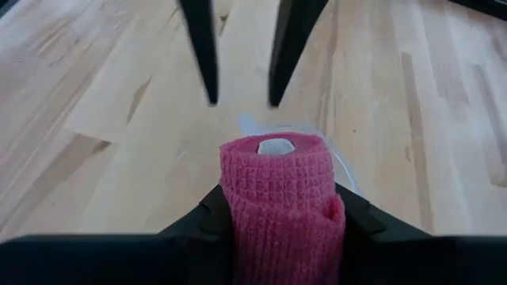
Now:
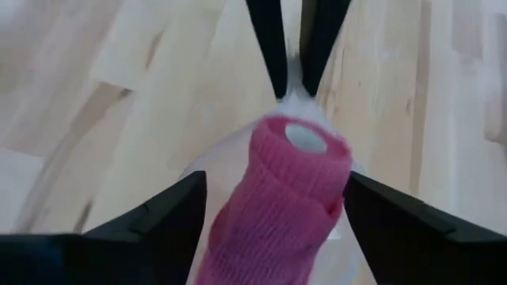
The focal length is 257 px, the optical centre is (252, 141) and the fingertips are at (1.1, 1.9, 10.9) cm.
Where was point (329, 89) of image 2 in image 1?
[325, 136]
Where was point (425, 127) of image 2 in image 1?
[428, 173]
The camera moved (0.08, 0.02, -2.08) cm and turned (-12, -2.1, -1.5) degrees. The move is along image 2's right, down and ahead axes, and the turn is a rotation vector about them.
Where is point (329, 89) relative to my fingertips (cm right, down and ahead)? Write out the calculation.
Match in image 1: (325, 136)
Lens distortion: small
Corrected for the turn = (325, 136) rotated by (12, 2.1, 1.5) degrees = (338, 83)
Disparity in x = 338 − 329 = 9 px, too small to triangulate
Estimated depth ≈ 25.5 cm
Right of the camera ≈ 7.8 cm
Down from the camera ≈ -5.2 cm
From the fingertips = (right, down, depth) − fingertips = (7.8, -5.2, 25.5) − (1.1, 1.9, 10.9) = (6.7, -7.1, 14.6) cm
Between the fingers? no
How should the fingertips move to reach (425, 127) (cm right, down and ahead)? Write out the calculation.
Match in image 1: (428, 173)
Lens distortion: small
Corrected for the turn = (428, 173) rotated by (12, 2.1, 1.5) degrees = (441, 124)
Disparity in x = 441 − 425 = 16 px
Pixels from centre = 441 − 252 = 189 px
Depth = (focal length × move right − pixels from centre × move ahead) / disparity = (257 × 0.08 − 189 × (-2.08)) / 16 = (20.56 − (-393.12)) / 16 = 413.68 / 16 = 25.9 cm
Right of the camera ≈ 17.6 cm
Down from the camera ≈ -1.4 cm
From the fingertips = (right, down, depth) − fingertips = (17.6, -1.4, 25.9) − (1.1, 1.9, 10.9) = (16.5, -3.3, 15.0) cm
Between the fingers? no
